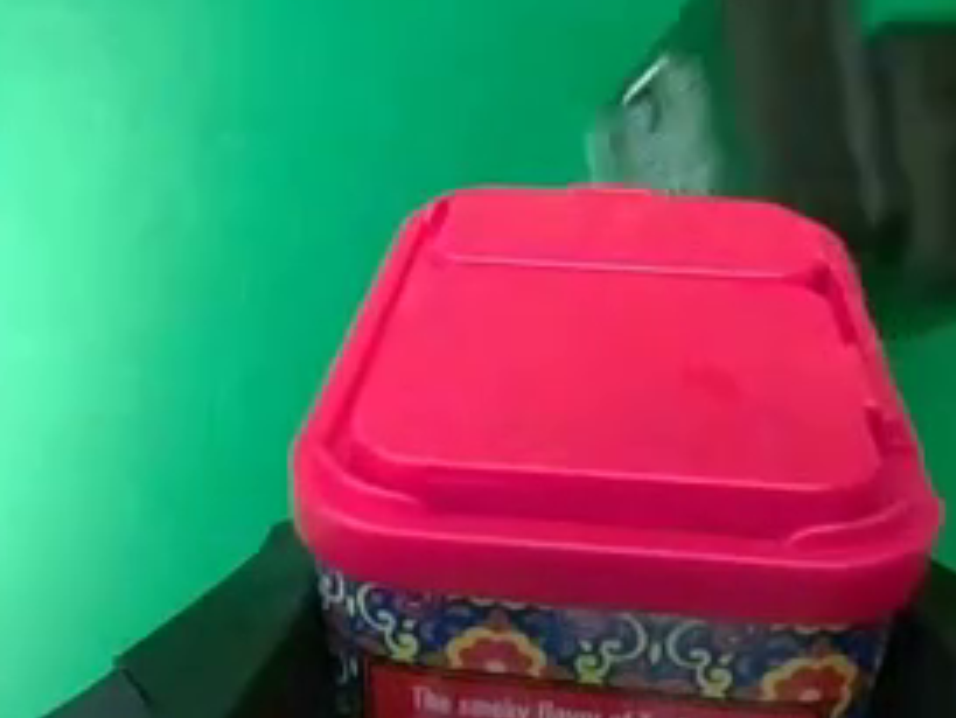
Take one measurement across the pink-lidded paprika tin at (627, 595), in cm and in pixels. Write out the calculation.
Physical size ≈ 4.0 cm
Edges: (323, 595), (908, 595)
Size in the image = 908 - 323 = 585 px
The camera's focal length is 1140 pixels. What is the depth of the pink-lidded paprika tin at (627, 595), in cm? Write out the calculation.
Depth = focal length · physical size / size in the image = 1140 · 4.0 / 585 = 7.8 cm
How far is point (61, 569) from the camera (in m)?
0.257
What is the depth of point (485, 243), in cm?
10.8
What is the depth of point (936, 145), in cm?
22.3
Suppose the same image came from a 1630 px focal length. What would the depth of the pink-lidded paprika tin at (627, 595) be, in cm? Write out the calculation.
Depth = focal length · physical size / size in the image = 1630 · 4.0 / 585 = 11.1 cm
